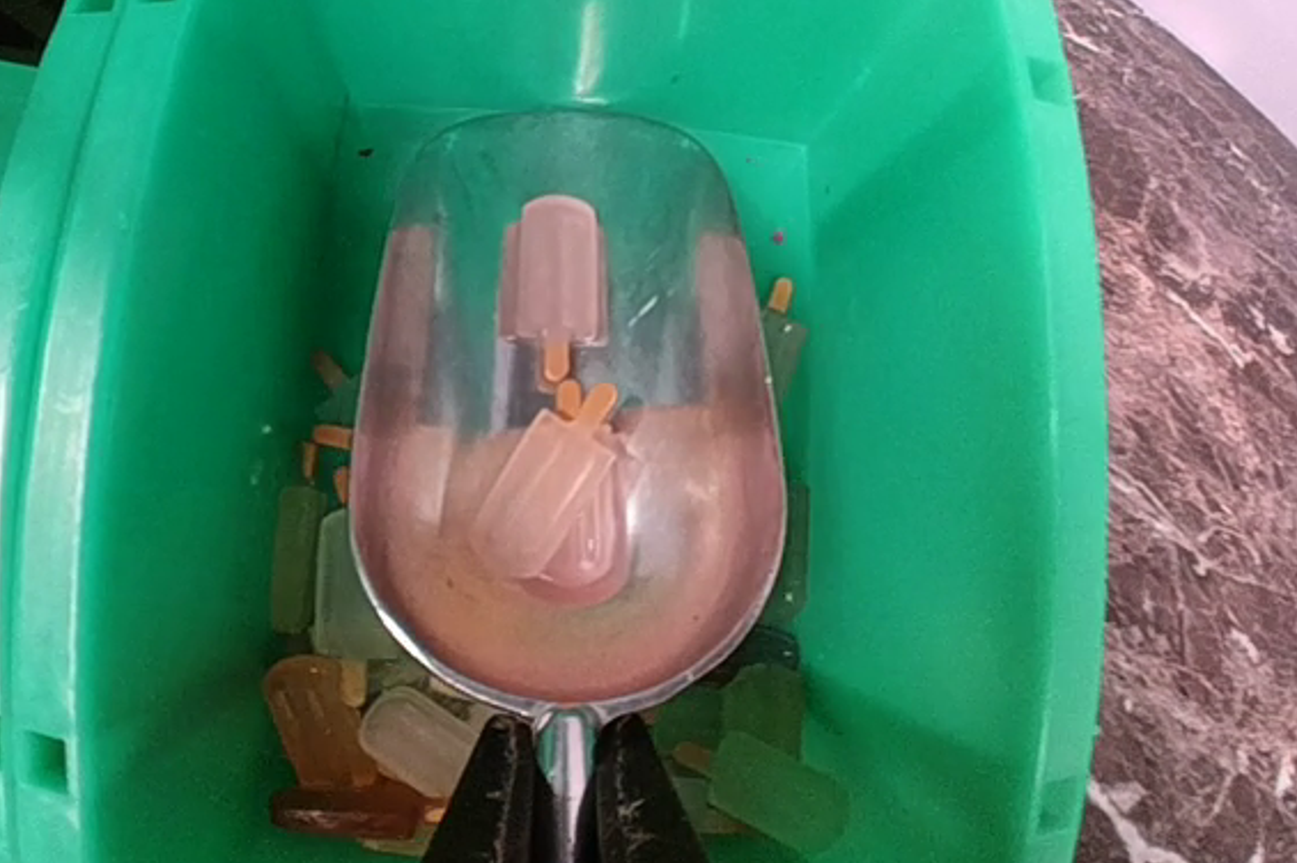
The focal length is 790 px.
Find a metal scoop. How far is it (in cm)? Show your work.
Pixel: (568, 473)
Opposite edges: (352, 502), (783, 502)
Apparent size = 783 − 352 = 431 px
Actual size ≈ 6.0 cm
Depth = focal length × actual size ÷ apparent size = 790 × 6.0 ÷ 431 = 11.0 cm
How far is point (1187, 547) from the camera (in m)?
0.18
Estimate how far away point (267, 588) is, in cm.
12.4
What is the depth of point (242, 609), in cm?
11.1
